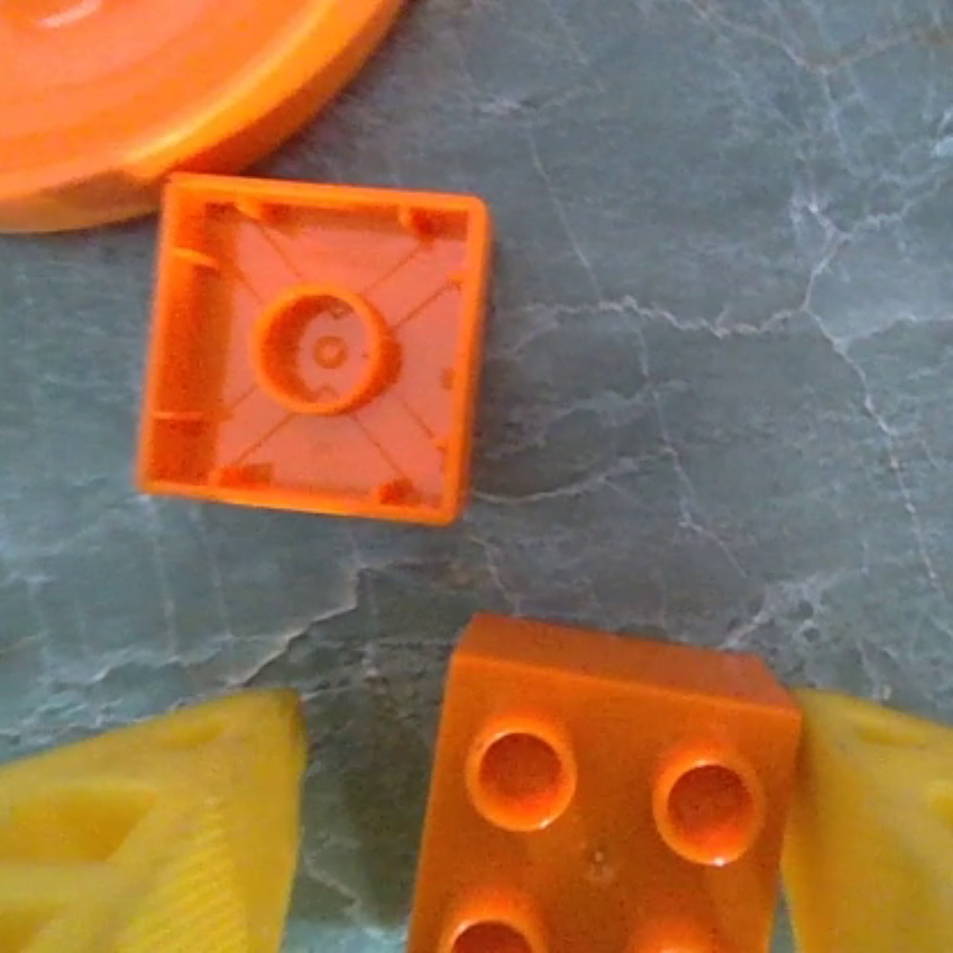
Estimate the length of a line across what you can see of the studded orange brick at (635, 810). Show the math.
Actual size ≈ 3.1 cm
Edges: (432, 781), (782, 831)
Size in pixels = sqrt((782 - 432)^2 + (831 - 781)^2) = 354 px
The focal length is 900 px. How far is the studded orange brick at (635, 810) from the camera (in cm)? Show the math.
Distance = focal length * actual size / size in pixels = 900 * 3.1 / 354 = 7.9 cm
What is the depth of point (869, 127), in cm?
9.8
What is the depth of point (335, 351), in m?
0.093
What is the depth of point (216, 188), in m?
0.087
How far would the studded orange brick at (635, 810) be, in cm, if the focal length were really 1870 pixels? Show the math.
Distance = focal length * actual size / size in pixels = 1870 * 3.1 / 354 = 16.4 cm
